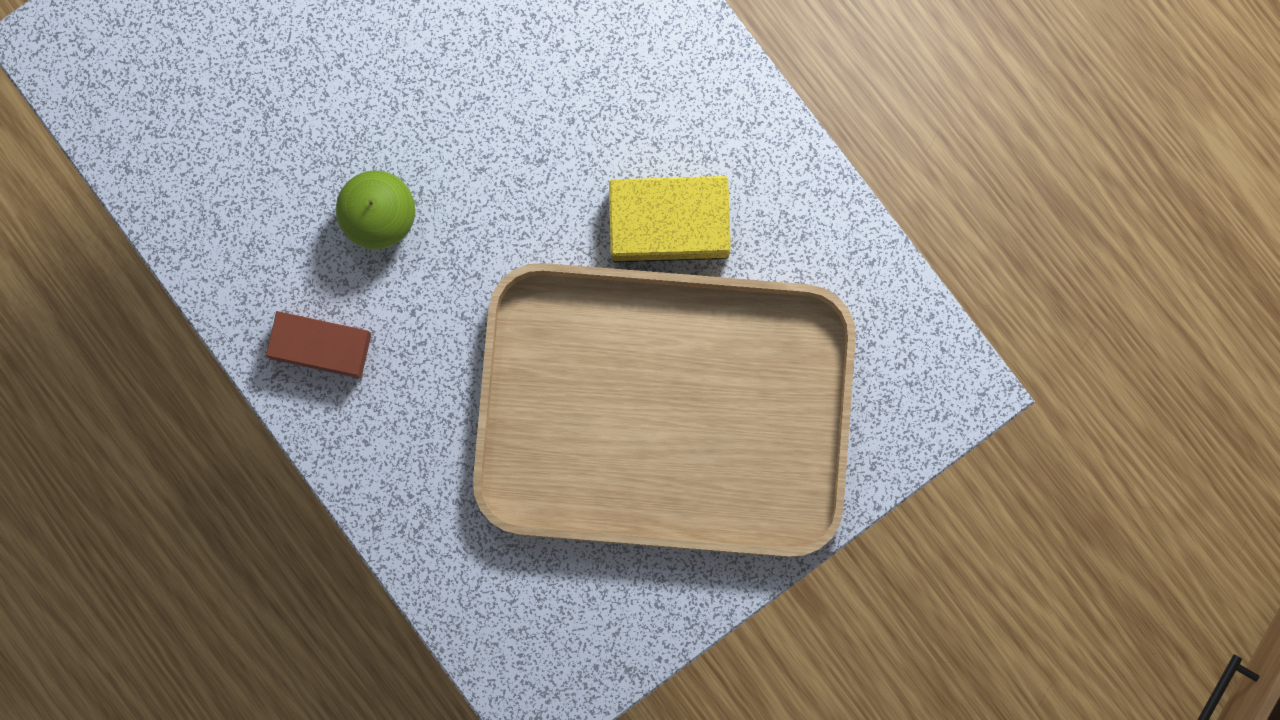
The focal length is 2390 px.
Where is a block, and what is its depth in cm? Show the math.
Location: (318, 344)
Edge pixels: (271, 334), (366, 355)
Apparent size = √((366 − 271)² + (355 − 334)²) = 97 px
Physical size ≈ 8.0 cm
Depth = focal length × physical size ÷ apparent size = 2390 × 8.0 ÷ 97 = 197.1 cm
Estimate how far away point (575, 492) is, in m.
1.979
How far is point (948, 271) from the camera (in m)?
2.743
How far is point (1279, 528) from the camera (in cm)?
270.9
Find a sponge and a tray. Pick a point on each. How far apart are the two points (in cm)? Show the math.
Sponge: at (669, 219), depth ≈ 197.2 cm
Tray: at (665, 410), depth ≈ 198.7 cm
Gap across the image ≈ 15.8 cm
Depth gap = 198.7 − 197.2 = 1.5 cm
Total distance = √(gap across the image² + depth gap²) = √(15.8² + 1.5²) = 15.9 cm
